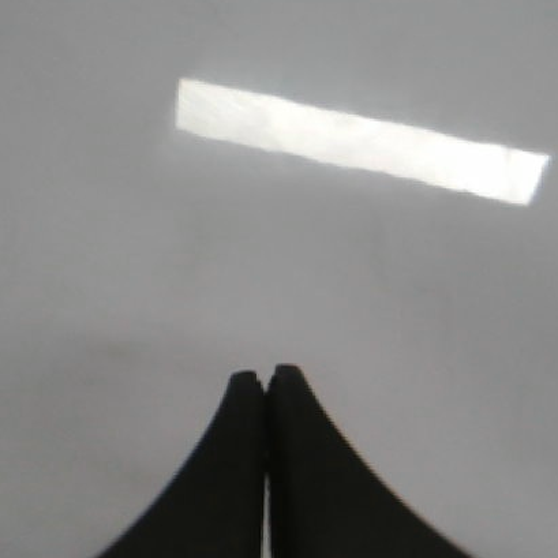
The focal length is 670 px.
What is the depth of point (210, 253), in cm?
20.5
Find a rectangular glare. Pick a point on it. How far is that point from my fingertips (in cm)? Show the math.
Where the fingertips would meet: at (269, 420), depth ≈ 11.7 cm
Rectangular glare: at (356, 137), depth ≈ 21.7 cm
Ahead = object depth - fingertip depth = 21.7 - 11.7 = 10.0 cm
Right of the fingertips ≈ 2.9 cm
Down from the fingertips ≈ -6.5 cm
Straight-line distance = √(ahead² + right² + down²) = √(10.0² + 2.9² + (-6.5)²) = 12.3 cm
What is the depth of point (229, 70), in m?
0.223
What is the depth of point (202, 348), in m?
0.196
